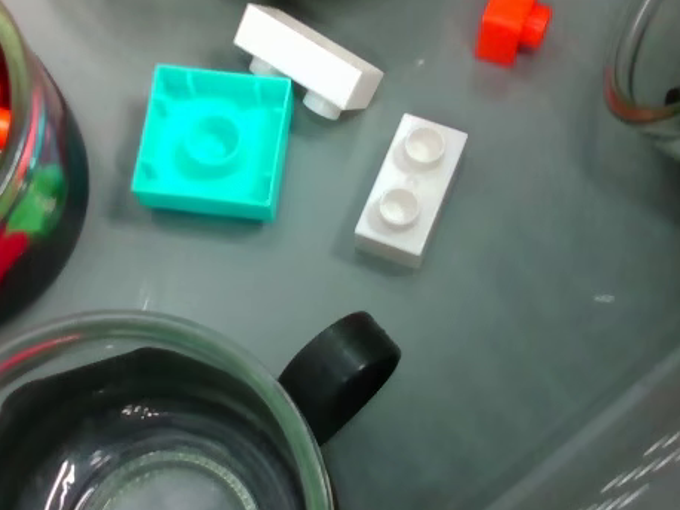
At what distance from the camera does the teal square block at 211,141 appear? Answer in a sentence.
=> Looking through the camera, the teal square block at 211,141 is about 20.7 centimetres away.
What's the depth of the small red block at 512,9 in this frame? Answer in a sentence.
=> Relative to the camera, the small red block at 512,9 sits at a depth of 20.5 centimetres.
How wide is the teal square block at 211,141, for grasping purposes? Answer in a sentence.
=> The breadth of the teal square block at 211,141 is about 3.3 centimetres.
In three-dimensional space, how far apart are the small red block at 512,9 and the white two-stud block at 412,189? Answer in a sentence.
=> The Euclidean distance from the small red block at 512,9 to the white two-stud block at 412,189 measures 4.7 centimetres.
Camera-to-white two-stud block at 412,189 range? Answer in a sentence.
=> The camera sees the white two-stud block at 412,189 at a depth of 19.9 centimetres.
